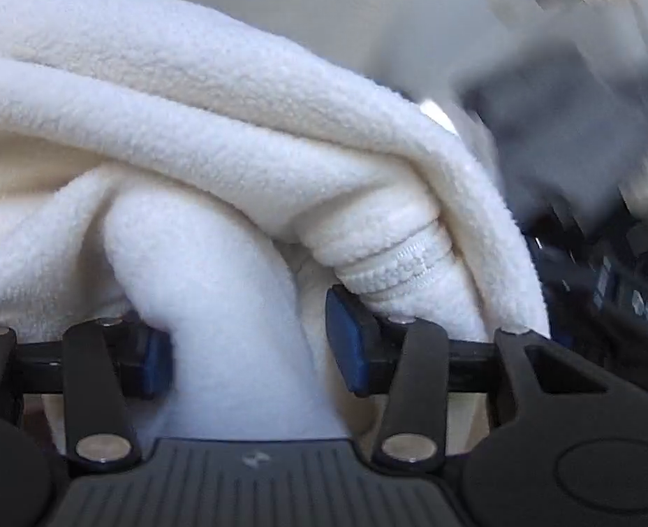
distance camera to point x=414, y=453 = 2.7 in
estimated 3D distance, the white zipper @ x=408, y=268 to point x=470, y=40 = 53.0 in
the white zipper @ x=408, y=268 depth value = 4.2 in
point x=470, y=40 distance from lens = 49.7 in
camera range to point x=383, y=265 = 4.3 in
depth reading for point x=573, y=31 = 51.8 in
